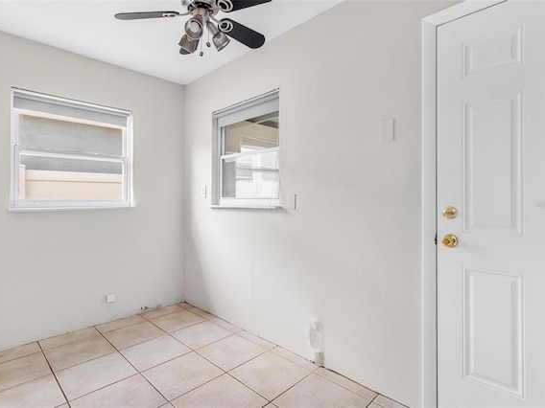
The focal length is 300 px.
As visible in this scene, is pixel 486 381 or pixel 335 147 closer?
pixel 486 381

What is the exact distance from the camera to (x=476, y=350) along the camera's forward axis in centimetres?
150

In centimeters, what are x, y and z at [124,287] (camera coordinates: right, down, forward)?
(-148, 84, 295)

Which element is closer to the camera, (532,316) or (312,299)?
(532,316)

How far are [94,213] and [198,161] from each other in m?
1.11

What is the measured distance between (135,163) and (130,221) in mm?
594

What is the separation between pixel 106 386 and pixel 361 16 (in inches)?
110

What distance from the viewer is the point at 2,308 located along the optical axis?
227 centimetres

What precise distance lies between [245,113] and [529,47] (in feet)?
6.53

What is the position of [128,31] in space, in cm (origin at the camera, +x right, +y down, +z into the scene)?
(-111, -133, 228)

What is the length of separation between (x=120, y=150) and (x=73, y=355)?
1.86 metres

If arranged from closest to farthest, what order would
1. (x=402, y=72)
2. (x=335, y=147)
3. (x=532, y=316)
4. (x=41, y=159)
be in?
(x=532, y=316) → (x=402, y=72) → (x=335, y=147) → (x=41, y=159)

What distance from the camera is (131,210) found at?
2.99m

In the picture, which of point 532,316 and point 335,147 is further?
point 335,147

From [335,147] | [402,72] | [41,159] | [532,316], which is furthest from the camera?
[41,159]

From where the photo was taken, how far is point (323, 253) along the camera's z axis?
6.89 ft

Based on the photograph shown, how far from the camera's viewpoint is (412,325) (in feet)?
5.52

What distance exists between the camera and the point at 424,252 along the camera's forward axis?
1627mm

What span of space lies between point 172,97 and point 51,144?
128cm

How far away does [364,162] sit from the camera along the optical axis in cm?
187

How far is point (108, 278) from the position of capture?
9.32 ft

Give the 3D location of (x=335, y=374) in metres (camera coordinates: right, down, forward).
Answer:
(0.42, 1.13, 2.01)

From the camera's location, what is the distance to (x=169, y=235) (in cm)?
330
